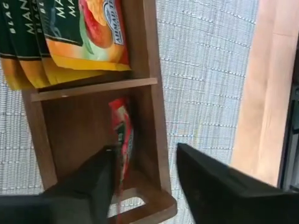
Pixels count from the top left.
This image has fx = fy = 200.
Measured only along the gripper's pointing direction, how far away from the fingertips is the wooden tray at x=151, y=81? Tell me briefly. 0.016 meters forward.
Please give the horizontal and the vertical move that line up the jaws with the wooden tray at x=151, y=81. Answer in a sentence. Adjust 0.005 meters to the right and 0.034 meters up.
